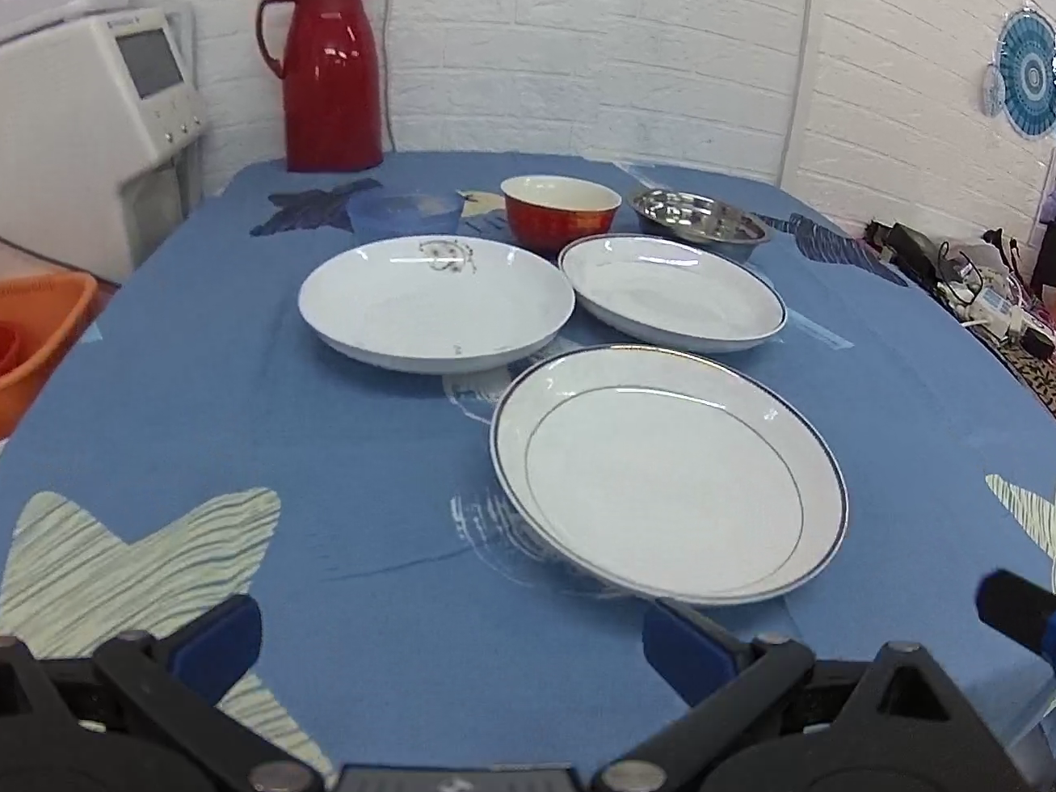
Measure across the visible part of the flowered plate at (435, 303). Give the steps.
Physical span ≈ 17.9 cm
Edge pixels: (298, 305), (574, 305)
Span in the image = 574 - 298 = 276 px
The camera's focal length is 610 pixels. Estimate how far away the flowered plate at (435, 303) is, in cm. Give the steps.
Depth = focal length · physical span / span in the image = 610 · 17.9 / 276 = 39.6 cm
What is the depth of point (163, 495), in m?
0.281
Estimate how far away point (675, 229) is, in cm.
48.2
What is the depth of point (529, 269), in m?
0.432
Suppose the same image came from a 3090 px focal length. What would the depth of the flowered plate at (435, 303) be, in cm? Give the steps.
Depth = focal length · physical span / span in the image = 3090 · 17.9 / 276 = 200.4 cm
